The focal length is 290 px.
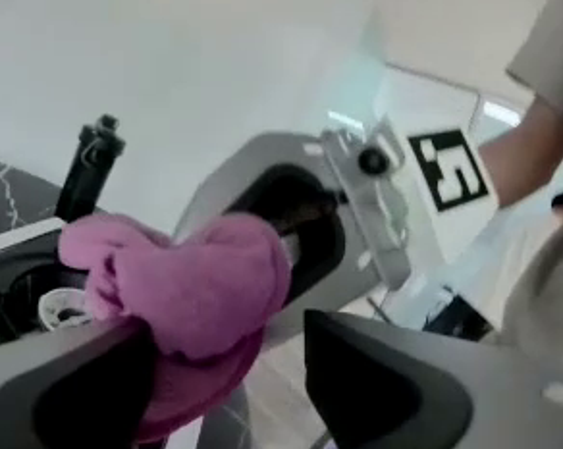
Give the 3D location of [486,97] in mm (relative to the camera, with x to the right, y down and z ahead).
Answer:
(1683, -938, 1998)

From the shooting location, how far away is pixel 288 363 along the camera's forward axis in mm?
1820

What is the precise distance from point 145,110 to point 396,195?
1049 millimetres

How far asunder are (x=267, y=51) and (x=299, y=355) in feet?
6.17

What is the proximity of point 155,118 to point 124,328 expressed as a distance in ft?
3.60

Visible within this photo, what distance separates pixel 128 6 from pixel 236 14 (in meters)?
0.48

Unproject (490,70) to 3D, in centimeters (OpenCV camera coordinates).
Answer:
(166.9, -110.3, 185.7)

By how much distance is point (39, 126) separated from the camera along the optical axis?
0.68 metres

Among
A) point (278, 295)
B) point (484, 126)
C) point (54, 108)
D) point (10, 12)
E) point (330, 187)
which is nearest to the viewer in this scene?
point (278, 295)

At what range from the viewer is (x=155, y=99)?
0.95 metres

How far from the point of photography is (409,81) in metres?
2.29

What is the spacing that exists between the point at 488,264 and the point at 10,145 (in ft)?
9.16

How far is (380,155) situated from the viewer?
0.16m

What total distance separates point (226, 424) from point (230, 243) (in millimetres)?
307

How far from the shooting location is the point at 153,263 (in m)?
0.09

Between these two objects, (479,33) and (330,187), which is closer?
(330,187)

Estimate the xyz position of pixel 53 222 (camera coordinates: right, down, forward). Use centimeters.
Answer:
(-28.8, 0.8, 30.4)

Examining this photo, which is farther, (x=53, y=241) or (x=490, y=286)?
(x=490, y=286)

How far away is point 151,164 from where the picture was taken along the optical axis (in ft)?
3.64

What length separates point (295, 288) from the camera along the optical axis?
5.57 inches

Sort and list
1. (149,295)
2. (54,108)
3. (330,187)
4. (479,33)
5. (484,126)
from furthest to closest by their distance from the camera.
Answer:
(484,126) → (479,33) → (54,108) → (330,187) → (149,295)

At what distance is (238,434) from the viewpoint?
30.5cm

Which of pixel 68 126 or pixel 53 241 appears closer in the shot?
pixel 53 241
